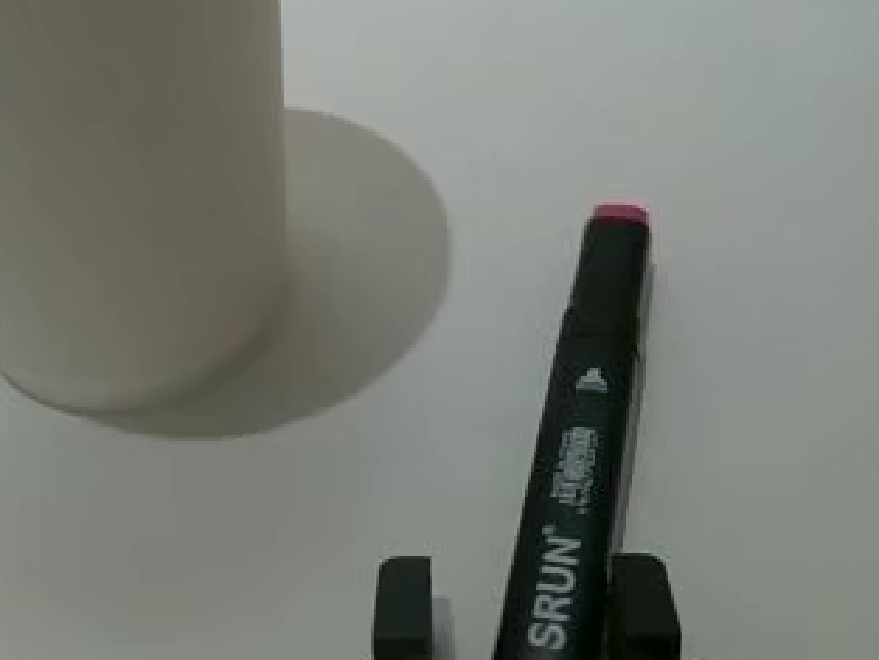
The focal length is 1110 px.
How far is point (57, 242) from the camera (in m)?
0.167
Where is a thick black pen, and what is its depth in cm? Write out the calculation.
Pixel: (549, 641)
Edges: (522, 508), (613, 524)
Size in the image = √((613 - 522)² + (524 - 508)²) = 92 px
Actual size ≈ 1.5 cm
Depth = focal length × actual size / size in the image = 1110 × 1.5 / 92 = 18.1 cm
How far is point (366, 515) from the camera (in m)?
0.195
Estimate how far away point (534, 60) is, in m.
0.275
